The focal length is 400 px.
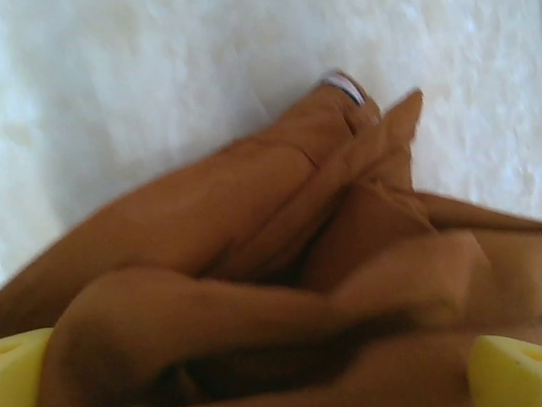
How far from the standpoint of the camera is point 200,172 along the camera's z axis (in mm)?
190

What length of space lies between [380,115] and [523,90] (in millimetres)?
238

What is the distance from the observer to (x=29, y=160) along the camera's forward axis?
177 millimetres

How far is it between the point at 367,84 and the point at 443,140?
10.1 centimetres

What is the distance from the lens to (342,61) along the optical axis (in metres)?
0.275

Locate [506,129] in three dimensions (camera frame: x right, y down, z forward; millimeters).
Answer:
(237, -74, 398)

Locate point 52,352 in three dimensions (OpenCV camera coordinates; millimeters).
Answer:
(-48, 33, 87)

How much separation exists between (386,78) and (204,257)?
0.207 metres

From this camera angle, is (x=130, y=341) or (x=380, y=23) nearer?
(x=130, y=341)

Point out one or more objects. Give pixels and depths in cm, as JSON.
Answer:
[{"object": "long pants", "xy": [286, 265], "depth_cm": 20.2}, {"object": "small pale striped label", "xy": [346, 85], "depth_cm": 26.3}]

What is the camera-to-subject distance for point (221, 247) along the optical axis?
18.1 cm

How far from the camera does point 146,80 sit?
20.3 cm

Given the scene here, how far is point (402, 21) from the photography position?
0.304 m

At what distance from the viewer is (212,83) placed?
0.732 ft

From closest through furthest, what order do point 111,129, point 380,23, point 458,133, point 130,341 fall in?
point 130,341, point 111,129, point 380,23, point 458,133

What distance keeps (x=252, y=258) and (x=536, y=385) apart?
0.429 ft

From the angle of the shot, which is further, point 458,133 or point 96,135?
point 458,133

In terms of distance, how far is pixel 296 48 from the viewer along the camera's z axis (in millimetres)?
253
